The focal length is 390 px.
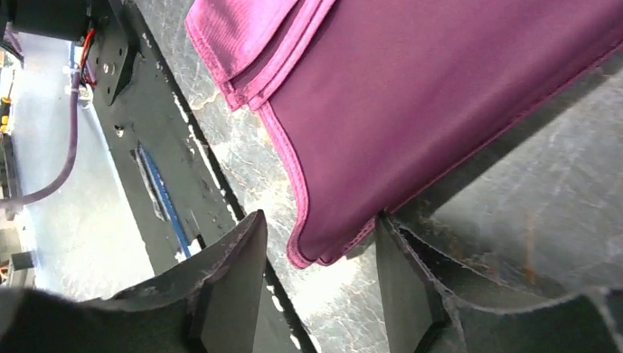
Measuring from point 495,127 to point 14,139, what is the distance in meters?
0.82

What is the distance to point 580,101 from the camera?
0.11m

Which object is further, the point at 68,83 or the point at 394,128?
the point at 68,83

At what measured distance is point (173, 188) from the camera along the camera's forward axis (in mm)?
281

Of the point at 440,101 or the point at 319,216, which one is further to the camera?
the point at 319,216

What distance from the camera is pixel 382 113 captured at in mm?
147

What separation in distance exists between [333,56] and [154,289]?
120 millimetres

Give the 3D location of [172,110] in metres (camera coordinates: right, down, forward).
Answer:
(-0.098, -0.046, 0.278)

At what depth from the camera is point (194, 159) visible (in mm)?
259

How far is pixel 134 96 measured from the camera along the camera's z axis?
1.047 ft

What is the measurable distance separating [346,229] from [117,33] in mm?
276

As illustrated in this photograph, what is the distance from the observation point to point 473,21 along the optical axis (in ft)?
0.39

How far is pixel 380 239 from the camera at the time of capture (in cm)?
13.3

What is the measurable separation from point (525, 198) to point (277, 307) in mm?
136

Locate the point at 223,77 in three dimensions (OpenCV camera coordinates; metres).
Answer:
(-0.045, -0.051, 0.203)

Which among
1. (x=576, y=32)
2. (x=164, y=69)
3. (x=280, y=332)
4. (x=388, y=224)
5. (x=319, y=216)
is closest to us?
(x=576, y=32)

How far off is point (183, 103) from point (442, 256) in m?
0.22

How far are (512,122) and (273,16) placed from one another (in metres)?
0.12

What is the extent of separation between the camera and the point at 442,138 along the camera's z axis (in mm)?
125

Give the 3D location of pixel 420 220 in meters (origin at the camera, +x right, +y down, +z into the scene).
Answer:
(0.041, 0.016, 0.143)

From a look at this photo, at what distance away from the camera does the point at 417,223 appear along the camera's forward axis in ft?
0.47

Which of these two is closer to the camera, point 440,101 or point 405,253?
point 405,253

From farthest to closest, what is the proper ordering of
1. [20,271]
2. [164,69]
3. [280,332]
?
[20,271] > [164,69] > [280,332]
